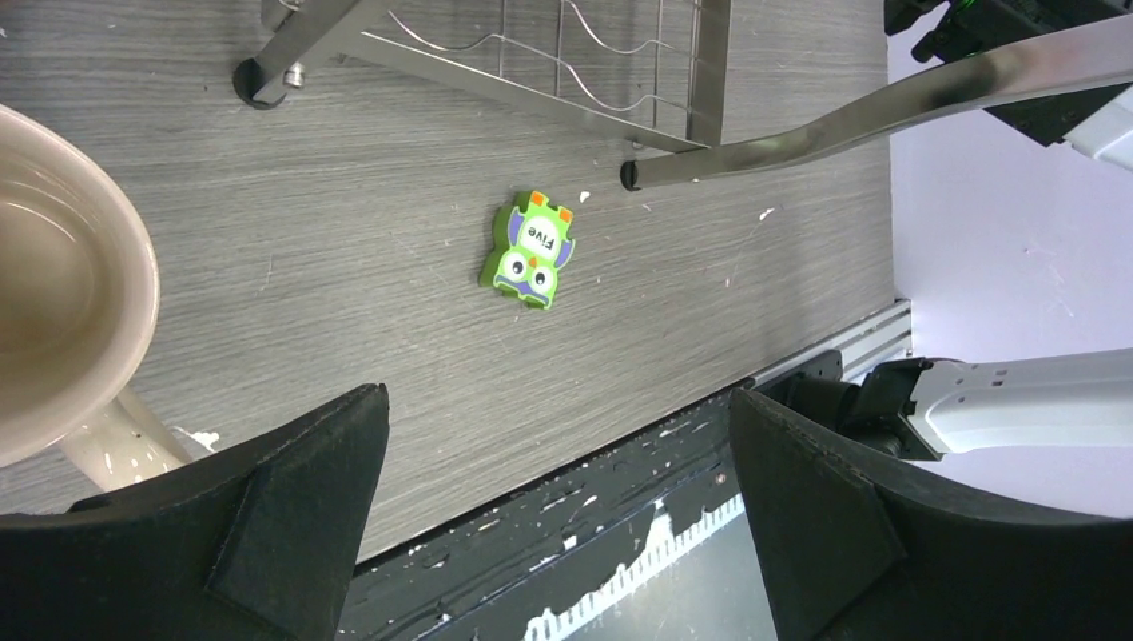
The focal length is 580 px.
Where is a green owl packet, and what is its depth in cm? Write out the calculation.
Location: (529, 257)
Endpoints: (509, 295), (548, 200)
Apparent size = sqrt((548 - 509)^2 + (295 - 200)^2) = 103 px
Actual size ≈ 6.9 cm
Depth = focal length * actual size / apparent size = 580 * 6.9 / 103 = 38.9 cm
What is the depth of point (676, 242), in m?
0.49
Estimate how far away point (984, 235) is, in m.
0.70
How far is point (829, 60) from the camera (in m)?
0.62
